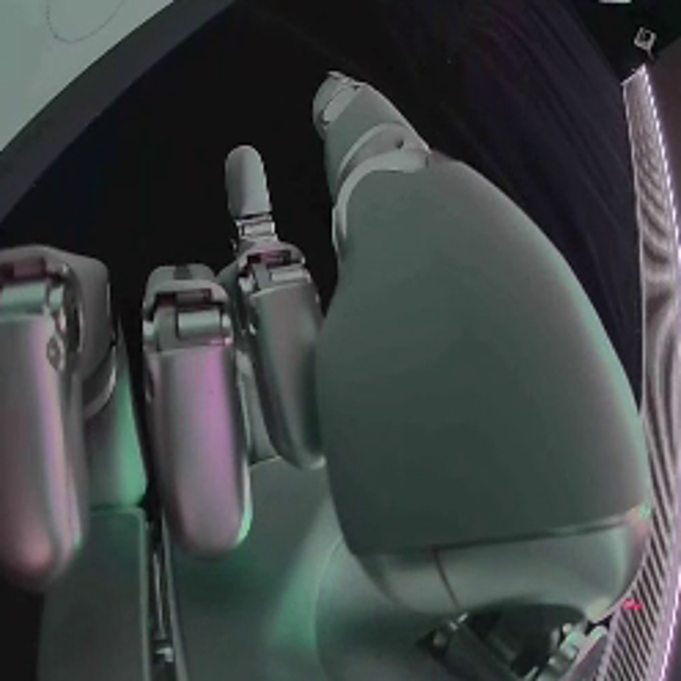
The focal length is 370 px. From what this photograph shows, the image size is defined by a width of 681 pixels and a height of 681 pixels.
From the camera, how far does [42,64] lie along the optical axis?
0.456ft

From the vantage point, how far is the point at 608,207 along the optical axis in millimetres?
1403

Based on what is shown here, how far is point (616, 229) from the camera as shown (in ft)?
4.66

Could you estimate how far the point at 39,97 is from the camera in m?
0.15

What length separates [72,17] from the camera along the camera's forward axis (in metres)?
0.14

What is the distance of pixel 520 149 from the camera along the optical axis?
1060 mm

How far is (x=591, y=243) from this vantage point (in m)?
1.26

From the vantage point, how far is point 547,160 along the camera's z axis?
3.783ft

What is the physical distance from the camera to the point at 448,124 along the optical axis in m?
0.88
